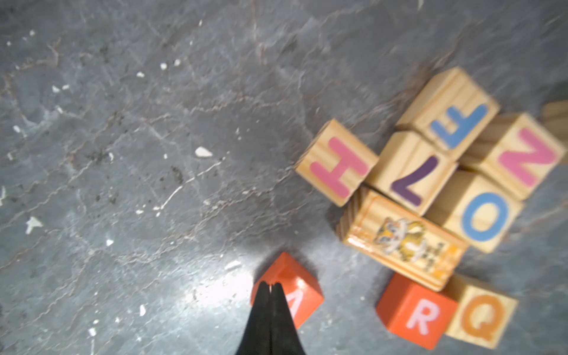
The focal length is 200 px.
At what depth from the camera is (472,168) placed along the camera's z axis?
0.343 feet

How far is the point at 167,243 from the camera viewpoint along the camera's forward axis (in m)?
0.120

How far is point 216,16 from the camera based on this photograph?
0.103 meters

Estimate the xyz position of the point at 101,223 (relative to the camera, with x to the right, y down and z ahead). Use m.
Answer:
(-0.102, 0.026, 0.118)

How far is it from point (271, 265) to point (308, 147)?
7.0cm

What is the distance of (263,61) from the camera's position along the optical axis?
106 mm

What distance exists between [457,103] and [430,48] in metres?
0.032

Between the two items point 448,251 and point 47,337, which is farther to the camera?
point 47,337

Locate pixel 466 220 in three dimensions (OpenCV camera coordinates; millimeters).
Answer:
(99, 21, 102)

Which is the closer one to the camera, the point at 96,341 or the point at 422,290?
the point at 422,290

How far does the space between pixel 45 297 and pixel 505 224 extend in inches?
10.59

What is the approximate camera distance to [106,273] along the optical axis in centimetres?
12.3

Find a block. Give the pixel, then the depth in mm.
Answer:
(302, 299), 108 mm

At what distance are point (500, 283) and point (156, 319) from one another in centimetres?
21.5

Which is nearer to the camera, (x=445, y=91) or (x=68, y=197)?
(x=445, y=91)

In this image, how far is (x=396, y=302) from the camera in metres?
0.111

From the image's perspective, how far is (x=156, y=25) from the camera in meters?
0.104

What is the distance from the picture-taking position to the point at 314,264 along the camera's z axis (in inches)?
4.76
